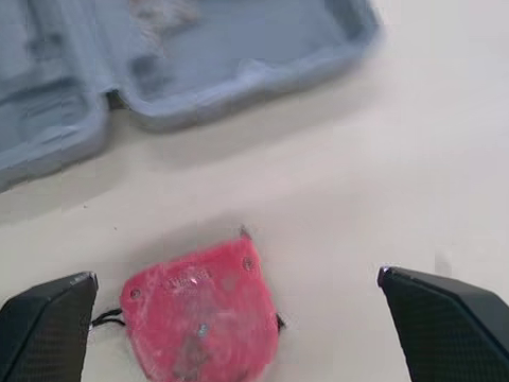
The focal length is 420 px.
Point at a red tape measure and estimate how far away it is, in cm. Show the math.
Pixel: (199, 323)
Opposite edges: (135, 353), (271, 297)
Span in pixels = √((271 - 135)² + (353 - 297)²) = 147 px
Actual span ≈ 5.6 cm
Depth = focal length · actual span / span in pixels = 420 · 5.6 / 147 = 16.0 cm
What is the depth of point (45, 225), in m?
0.177
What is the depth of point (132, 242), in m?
0.177
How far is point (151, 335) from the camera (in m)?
0.155
